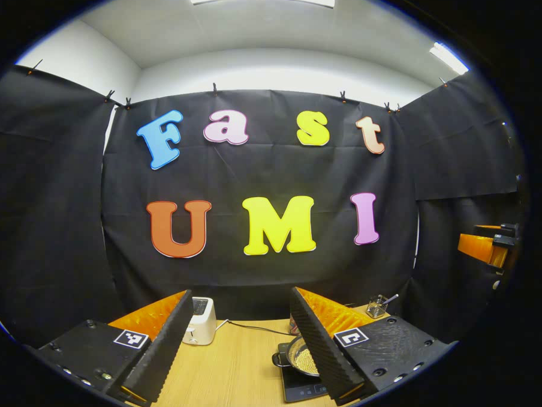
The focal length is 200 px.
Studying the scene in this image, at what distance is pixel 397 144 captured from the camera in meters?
0.996

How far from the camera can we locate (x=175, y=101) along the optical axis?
828mm

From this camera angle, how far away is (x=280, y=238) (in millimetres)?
852

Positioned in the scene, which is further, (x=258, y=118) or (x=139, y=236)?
(x=258, y=118)

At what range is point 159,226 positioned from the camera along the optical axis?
75.1 cm

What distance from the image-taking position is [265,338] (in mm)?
562

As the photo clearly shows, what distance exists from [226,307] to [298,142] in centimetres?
97.7

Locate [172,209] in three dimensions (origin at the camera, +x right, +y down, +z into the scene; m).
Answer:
(-0.432, 0.026, 0.770)

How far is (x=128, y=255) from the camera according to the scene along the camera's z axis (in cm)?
70.0

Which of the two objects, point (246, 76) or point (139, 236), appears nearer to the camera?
point (139, 236)

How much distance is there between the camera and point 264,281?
0.807 metres

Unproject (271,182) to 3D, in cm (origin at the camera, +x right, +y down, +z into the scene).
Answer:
(0.6, -11.1, 87.4)

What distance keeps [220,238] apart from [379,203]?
84.1 centimetres

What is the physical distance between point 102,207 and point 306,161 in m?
1.077

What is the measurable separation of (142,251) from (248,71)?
1.348 meters

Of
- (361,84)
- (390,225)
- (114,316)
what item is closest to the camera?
(114,316)

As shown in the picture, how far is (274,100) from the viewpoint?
3.048ft

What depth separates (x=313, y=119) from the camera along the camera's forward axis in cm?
95.8

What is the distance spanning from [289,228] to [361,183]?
18.55 inches

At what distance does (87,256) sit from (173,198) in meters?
0.527

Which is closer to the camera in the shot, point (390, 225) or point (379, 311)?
point (379, 311)

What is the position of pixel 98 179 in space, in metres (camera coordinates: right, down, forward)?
(-0.823, -0.148, 0.638)

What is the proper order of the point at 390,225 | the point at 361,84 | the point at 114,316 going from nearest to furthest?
the point at 114,316
the point at 390,225
the point at 361,84
